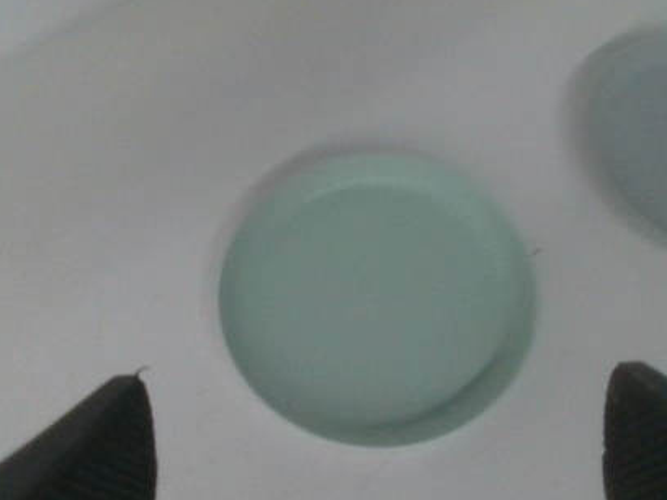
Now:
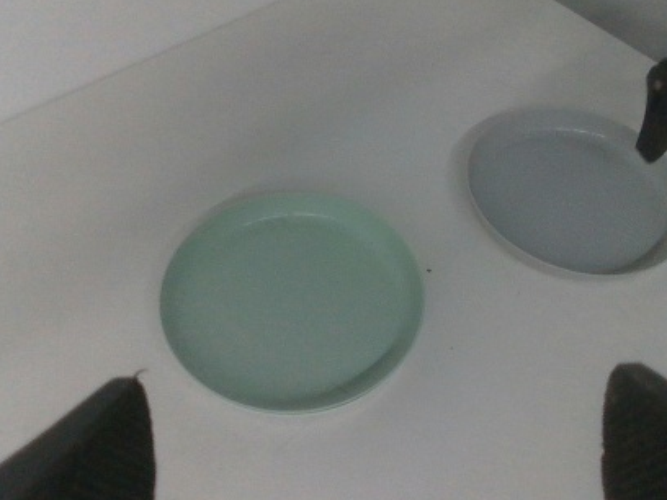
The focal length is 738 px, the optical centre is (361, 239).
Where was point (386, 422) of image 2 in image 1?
[492, 449]
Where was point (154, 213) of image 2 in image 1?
[205, 178]
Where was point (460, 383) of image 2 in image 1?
[580, 399]
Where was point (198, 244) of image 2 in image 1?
[259, 220]
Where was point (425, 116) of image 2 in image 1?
[527, 46]
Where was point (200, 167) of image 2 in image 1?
[256, 118]
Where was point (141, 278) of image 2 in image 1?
[193, 262]
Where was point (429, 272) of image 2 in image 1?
[537, 253]
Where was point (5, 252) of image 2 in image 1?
[34, 229]
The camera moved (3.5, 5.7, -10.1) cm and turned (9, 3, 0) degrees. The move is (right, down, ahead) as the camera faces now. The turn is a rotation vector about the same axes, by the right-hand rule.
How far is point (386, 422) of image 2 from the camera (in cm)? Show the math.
Match in image 1: (492, 449)
Lens distortion: small
Corrected for the turn = (492, 449) rotated by (-9, -3, 0) degrees = (459, 579)
Parallax in y = 579 − 422 = 157 px
Pixels from centre = 579 − 239 = 340 px
Depth = (focal length × move down − pixels from centre × move ahead) / parallax = (738 × 5.7 − 340 × (-10.1)) / 157 = (4206.6 − (-3434)) / 157 = 7640.6 / 157 = 48.7 cm
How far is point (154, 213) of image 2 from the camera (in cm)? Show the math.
Match in image 1: (205, 178)
Lens distortion: small
Corrected for the turn = (205, 178) rotated by (-9, -3, 0) degrees = (164, 294)
Parallax in y = 294 − 213 = 81 px
Pixels from centre = 294 − 239 = 55 px
Depth = (focal length × move down − pixels from centre × move ahead) / parallax = (738 × 5.7 − 55 × (-10.1)) / 81 = (4206.6 − (-555.5)) / 81 = 4762.1 / 81 = 58.8 cm
